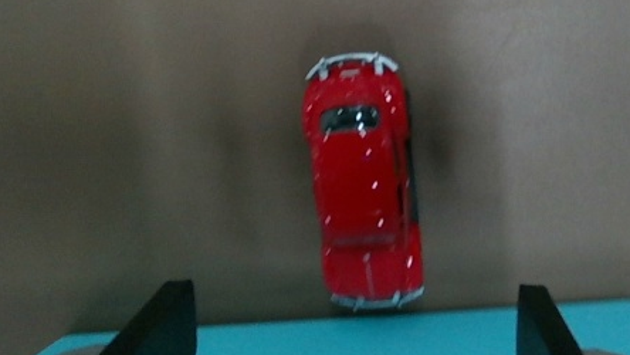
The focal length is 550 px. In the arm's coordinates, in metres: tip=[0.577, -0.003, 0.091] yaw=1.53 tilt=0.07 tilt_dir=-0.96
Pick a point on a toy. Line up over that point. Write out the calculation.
Toy: pixel (355, 102)
Spot straight below the gripper: (378, 220)
Offset right in the image ≈ -0.009 m
Offset up in the image ≈ 0.048 m
Image right, in the arm's axes = (cos(yaw), sin(yaw)) = (cos(1.53), sin(1.53)) = (0.041, 0.999)
Image up, in the arm's axes = (-sin(yaw), cos(yaw)) = (-0.999, 0.041)
Move = offset right × image right + offset up × image up = -0.009 × (0.041, 0.999) + 0.048 × (-0.999, 0.041) = (-0.048, -0.007) m
New position = tip + move = (0.577, -0.003) + (-0.048, -0.007) = (0.529, -0.010) m
Length of the move = √((-0.048)² + (-0.007)²) = 0.049 m
Lined up before moving (within 0.02 m)? 0.049 ≥ 0.02, so no
